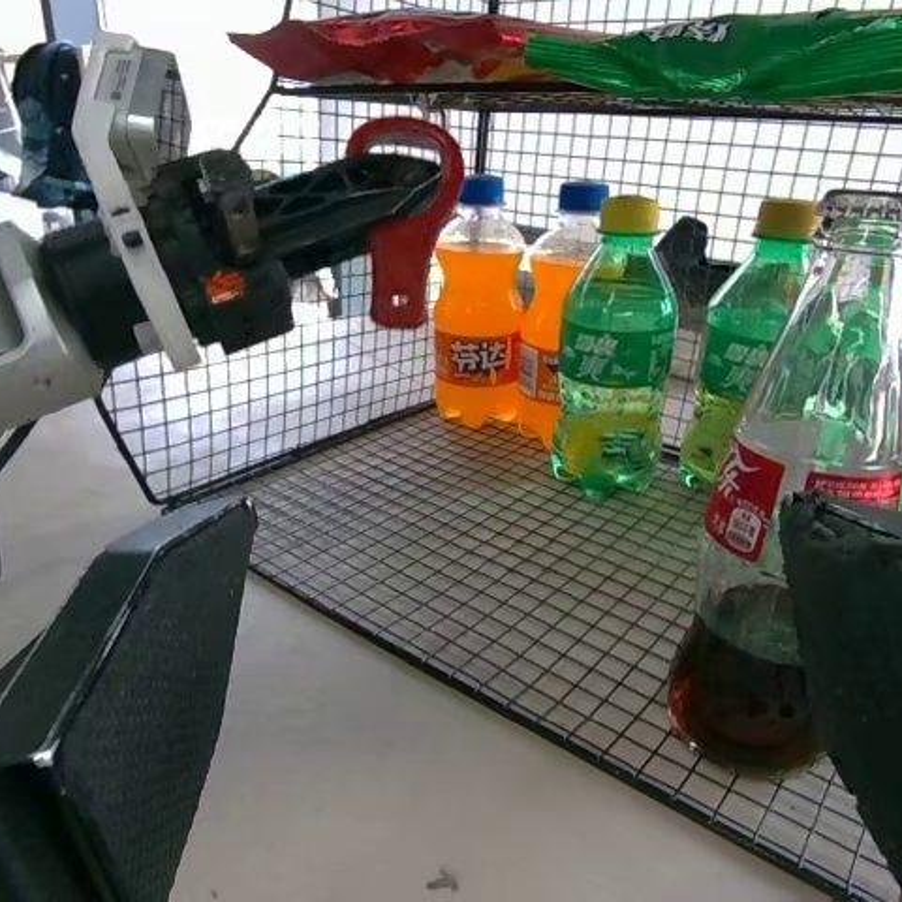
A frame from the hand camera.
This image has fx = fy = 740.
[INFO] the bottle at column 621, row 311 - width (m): 0.058
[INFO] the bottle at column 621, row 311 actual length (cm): 15.8
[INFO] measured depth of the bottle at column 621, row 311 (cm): 36.8
